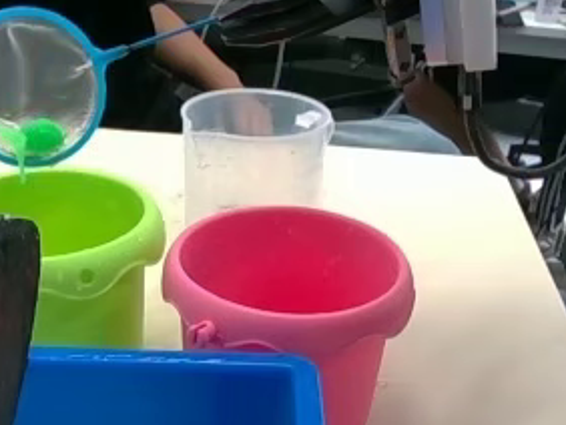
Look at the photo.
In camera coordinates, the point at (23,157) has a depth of 37.9 centimeters.
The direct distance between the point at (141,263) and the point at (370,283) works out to 10.4 centimeters.
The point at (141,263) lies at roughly 34.7 centimeters from the camera.
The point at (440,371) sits 40.8 centimeters from the camera.
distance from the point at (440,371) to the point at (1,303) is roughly 35.3 centimeters
